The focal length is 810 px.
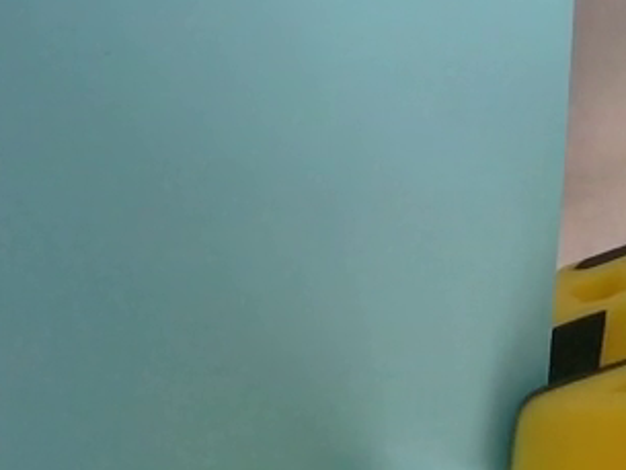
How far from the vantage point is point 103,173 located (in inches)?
3.10

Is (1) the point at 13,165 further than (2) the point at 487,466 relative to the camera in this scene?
No

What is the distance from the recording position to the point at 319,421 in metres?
0.089

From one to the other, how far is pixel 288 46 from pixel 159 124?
15 mm

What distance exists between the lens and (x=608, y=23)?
230 mm

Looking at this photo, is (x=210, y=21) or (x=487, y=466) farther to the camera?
(x=487, y=466)

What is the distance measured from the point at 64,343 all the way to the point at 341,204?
3.1 cm

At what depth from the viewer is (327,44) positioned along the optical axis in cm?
8.1

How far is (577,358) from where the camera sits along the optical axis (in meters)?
0.113

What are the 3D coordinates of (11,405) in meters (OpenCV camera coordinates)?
(-0.031, 0.018, 0.087)

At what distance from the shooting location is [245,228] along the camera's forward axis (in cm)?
8.3

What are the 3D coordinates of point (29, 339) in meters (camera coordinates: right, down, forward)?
(-0.028, 0.011, 0.084)

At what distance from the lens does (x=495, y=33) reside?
0.281ft

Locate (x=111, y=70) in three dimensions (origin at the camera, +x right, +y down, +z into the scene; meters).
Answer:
(-0.018, -0.015, 0.077)

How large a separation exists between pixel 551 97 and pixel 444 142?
0.015m

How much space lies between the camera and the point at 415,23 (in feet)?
0.271

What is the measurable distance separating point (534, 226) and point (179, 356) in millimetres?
43

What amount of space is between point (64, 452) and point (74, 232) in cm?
2.5

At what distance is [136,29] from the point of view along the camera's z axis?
7.6 centimetres

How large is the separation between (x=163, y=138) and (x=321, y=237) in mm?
19
